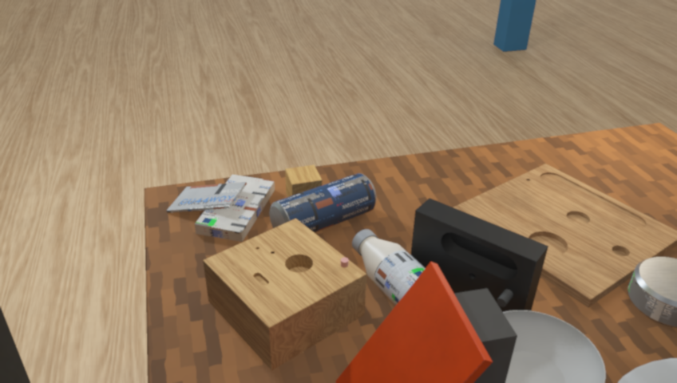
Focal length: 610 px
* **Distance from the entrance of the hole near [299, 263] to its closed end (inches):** 0.7
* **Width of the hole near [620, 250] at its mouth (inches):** 0.8
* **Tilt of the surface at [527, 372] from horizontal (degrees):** 0
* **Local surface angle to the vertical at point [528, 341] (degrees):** 55
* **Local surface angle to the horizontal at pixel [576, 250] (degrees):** 0
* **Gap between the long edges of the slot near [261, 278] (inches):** 0.3
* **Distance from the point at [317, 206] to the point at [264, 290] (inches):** 6.8
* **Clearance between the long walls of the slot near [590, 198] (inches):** 1.4
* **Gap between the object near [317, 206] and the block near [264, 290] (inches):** 0.6
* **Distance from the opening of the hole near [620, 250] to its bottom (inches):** 0.3
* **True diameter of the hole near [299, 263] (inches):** 1.2
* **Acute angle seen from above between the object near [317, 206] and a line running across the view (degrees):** 34
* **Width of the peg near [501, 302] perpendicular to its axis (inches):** 0.4
